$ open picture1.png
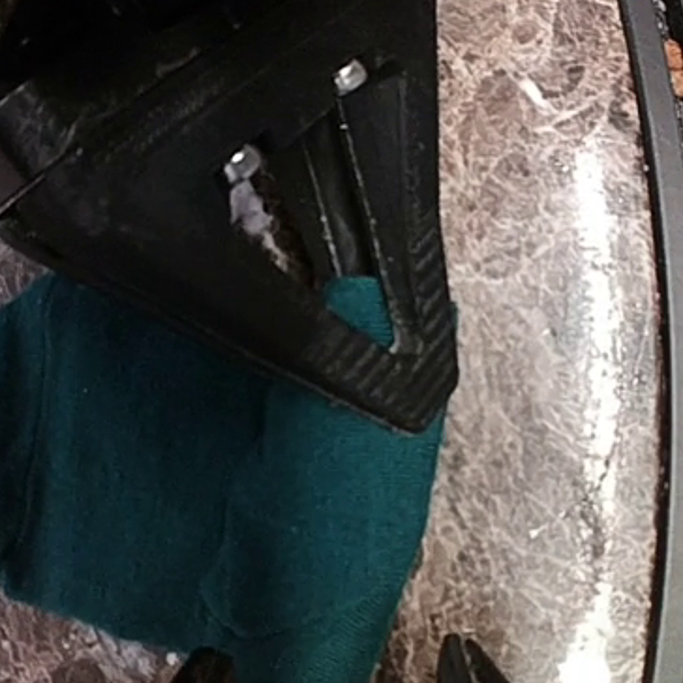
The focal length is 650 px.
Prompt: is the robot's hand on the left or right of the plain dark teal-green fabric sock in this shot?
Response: right

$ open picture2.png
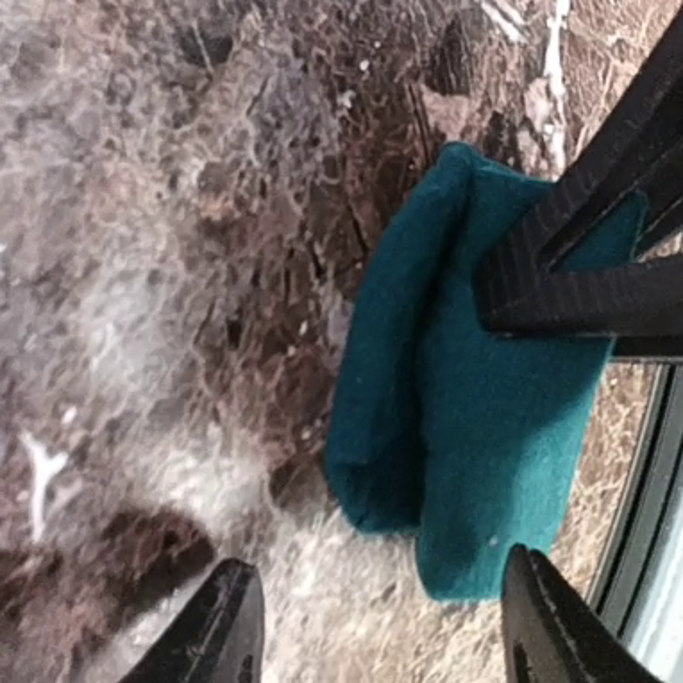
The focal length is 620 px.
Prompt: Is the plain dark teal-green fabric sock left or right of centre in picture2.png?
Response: right

